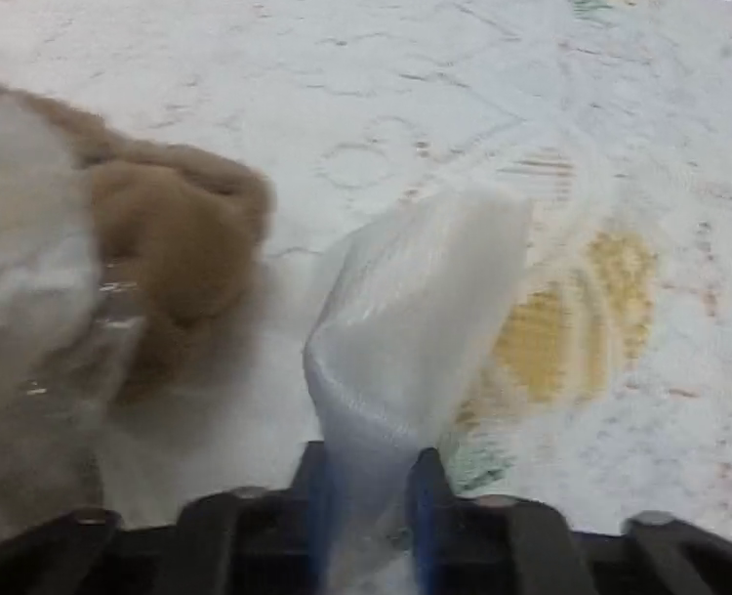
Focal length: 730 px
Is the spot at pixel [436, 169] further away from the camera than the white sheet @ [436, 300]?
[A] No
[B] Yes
B

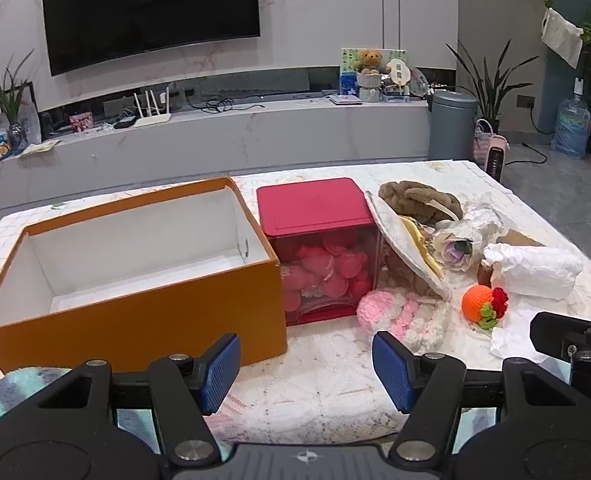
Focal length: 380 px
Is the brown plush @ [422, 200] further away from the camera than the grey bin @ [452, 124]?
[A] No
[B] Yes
A

